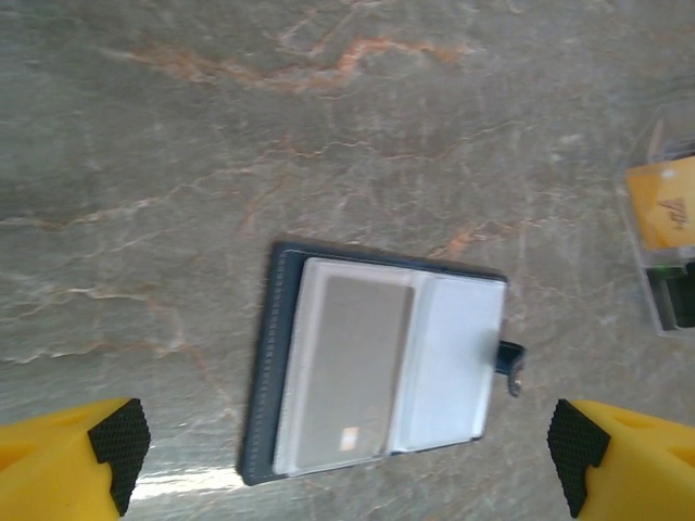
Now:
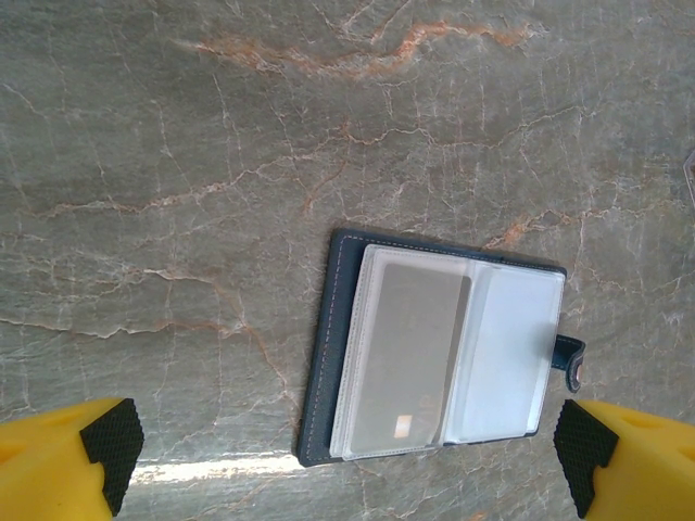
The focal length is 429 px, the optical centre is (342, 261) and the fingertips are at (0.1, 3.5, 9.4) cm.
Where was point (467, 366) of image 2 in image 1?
[413, 375]
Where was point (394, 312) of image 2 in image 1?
[338, 324]
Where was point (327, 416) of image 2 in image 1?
[271, 432]
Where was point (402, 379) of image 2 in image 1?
[347, 391]
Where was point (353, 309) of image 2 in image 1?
[295, 324]
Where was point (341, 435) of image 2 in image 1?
[285, 451]
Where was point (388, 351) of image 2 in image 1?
[332, 364]
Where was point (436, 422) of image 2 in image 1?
[382, 433]
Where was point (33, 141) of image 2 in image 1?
out of view
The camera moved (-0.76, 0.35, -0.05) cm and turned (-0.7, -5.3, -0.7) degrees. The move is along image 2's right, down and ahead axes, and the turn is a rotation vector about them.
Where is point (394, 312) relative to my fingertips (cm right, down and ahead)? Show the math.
Same point in image 1: (338, 324)
Lens distortion: small
With the camera's turn undone = (338, 324) rotated by (0.7, 5.3, 0.7) degrees = (377, 319)
Disparity in x = 377 - 394 = -17 px
Pixels from centre = 377 - 342 = 35 px
Depth = (focal length * move right - pixels from centre * move ahead) / disparity = (429 * (-0.76) - 35 * (-0.05)) / (-17) = (-326.04 - (-1.75)) / (-17) = -324.29 / (-17) = 19.1 cm
Right of the camera = (x - centre x) * depth / focal length = (394 - 342) * 19.1 / 429 = 2.3 cm
Down from the camera = (y - centre y) * depth / focal length = (312 - 261) * 19.1 / 429 = 2.3 cm
Offset = (right, down, depth) - fingertips = (2.3, 2.3, 19.1) - (0.1, 3.5, 9.4) = (2.2, -1.2, 9.7) cm
Between the fingers? no
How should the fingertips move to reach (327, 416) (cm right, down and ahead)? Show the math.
Same point in image 1: (271, 432)
Lens distortion: small
With the camera's turn undone = (271, 432) rotated by (0.7, 5.3, 0.7) degrees = (309, 423)
Disparity in x = 309 - 327 = -18 px
Pixels from centre = 309 - 342 = -33 px
Depth = (focal length * move right - pixels from centre * move ahead) / disparity = (429 * (-0.76) - (-33) * (-0.05)) / (-18) = (-326.04 - 1.65) / (-18) = -327.69 / (-18) = 18.2 cm
Right of the camera = (x - centre x) * depth / focal length = (327 - 342) * 18.2 / 429 = -0.6 cm
Down from the camera = (y - centre y) * depth / focal length = (416 - 261) * 18.2 / 429 = 6.6 cm
Offset = (right, down, depth) - fingertips = (-0.6, 6.6, 18.2) - (0.1, 3.5, 9.4) = (-0.7, 3.1, 8.8) cm
Between the fingers? no
